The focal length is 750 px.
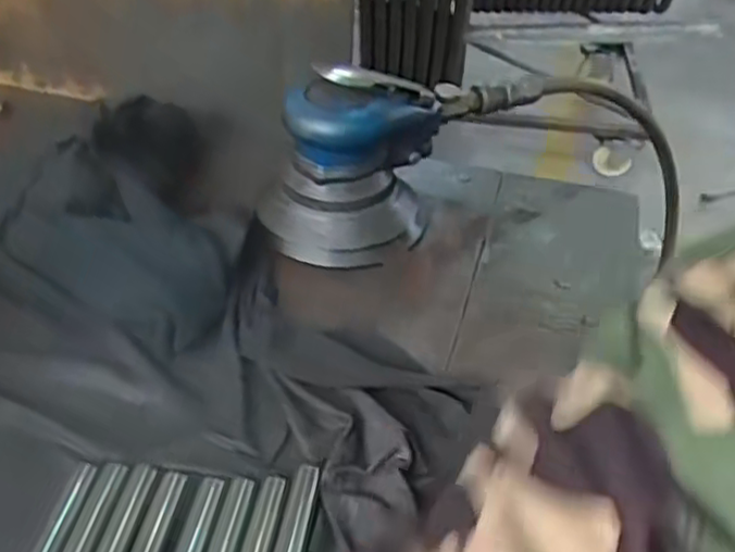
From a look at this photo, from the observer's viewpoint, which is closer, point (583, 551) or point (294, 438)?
point (583, 551)

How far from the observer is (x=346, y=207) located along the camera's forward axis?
48.1 cm

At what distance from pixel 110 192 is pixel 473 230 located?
0.246 metres

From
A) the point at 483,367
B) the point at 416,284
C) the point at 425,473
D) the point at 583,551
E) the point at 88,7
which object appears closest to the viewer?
the point at 583,551

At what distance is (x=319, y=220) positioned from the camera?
48.1 cm

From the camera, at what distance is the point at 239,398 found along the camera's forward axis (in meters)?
0.397

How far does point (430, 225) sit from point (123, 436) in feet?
0.833

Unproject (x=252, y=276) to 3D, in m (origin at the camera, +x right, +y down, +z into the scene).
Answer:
(-0.070, 0.000, 0.456)

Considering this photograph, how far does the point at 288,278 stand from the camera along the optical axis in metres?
0.470

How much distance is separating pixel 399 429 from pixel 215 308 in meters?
0.130

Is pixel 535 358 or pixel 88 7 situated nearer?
pixel 535 358

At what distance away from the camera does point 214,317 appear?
0.426m

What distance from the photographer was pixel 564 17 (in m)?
1.773

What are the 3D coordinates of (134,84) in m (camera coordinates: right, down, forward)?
(-0.192, -0.158, 0.616)

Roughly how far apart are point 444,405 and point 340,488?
75mm

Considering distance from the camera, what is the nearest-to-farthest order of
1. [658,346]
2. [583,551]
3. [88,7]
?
[583,551]
[658,346]
[88,7]

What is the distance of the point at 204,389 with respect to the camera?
0.405m

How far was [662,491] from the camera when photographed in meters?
0.226

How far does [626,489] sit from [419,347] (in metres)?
0.216

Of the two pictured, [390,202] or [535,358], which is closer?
[535,358]

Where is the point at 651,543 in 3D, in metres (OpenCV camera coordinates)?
(0.085, 0.080, 0.224)

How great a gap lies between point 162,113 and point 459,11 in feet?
2.882

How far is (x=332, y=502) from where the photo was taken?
348mm
